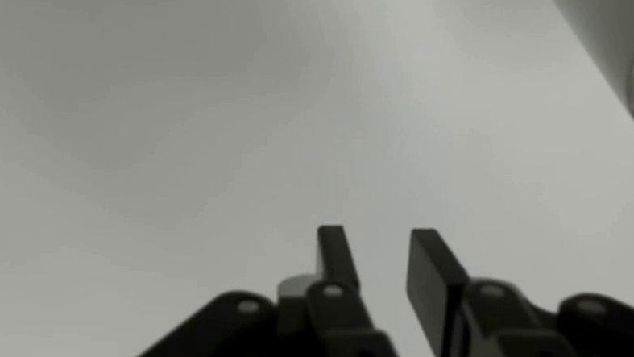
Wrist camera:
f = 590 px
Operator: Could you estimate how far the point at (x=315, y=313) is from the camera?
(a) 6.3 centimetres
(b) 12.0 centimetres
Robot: b
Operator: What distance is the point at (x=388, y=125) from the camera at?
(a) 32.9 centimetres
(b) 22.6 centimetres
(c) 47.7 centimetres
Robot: a
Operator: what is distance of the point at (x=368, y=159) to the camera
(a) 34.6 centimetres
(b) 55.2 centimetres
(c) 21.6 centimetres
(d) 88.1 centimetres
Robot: a
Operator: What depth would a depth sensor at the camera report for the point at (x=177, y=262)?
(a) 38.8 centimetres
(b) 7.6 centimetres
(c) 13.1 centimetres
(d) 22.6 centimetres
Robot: a
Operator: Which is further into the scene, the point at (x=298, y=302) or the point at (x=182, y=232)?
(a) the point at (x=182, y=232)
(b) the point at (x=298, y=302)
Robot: a
